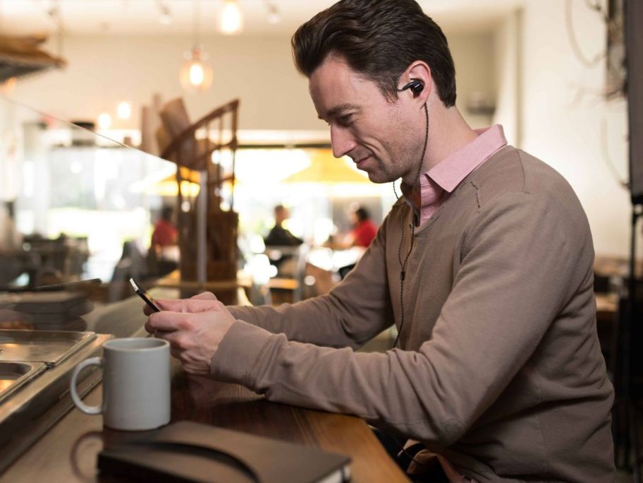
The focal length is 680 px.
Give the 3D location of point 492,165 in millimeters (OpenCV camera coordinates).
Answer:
(263, -117, 1052)

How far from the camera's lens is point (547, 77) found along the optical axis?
6629 mm

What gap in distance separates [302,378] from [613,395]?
518 millimetres

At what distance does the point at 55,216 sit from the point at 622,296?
246 cm

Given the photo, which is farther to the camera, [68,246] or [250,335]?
[68,246]

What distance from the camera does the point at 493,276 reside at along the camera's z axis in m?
0.84

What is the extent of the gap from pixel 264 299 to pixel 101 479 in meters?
2.41

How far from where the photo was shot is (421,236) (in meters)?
1.10

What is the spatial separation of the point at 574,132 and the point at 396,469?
5595 mm

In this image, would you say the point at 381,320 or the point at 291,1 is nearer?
the point at 381,320

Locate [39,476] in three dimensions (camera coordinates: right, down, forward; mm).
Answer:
(-244, 203, 590)

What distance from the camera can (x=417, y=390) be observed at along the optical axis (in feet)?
2.55

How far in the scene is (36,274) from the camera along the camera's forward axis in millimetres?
1631

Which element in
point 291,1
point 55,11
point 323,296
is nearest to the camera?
point 323,296

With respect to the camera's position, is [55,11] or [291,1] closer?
[55,11]

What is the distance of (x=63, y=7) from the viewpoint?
743 cm

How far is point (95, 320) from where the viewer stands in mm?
1172

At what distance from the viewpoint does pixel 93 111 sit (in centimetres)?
843

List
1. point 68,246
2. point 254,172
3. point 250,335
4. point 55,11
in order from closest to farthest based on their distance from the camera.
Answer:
point 250,335
point 68,246
point 55,11
point 254,172

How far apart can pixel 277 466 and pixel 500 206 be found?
501mm

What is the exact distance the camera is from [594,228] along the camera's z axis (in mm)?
5301

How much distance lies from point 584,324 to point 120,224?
4.67 feet

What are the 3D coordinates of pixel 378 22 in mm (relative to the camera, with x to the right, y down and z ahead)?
(89, -339, 1057)
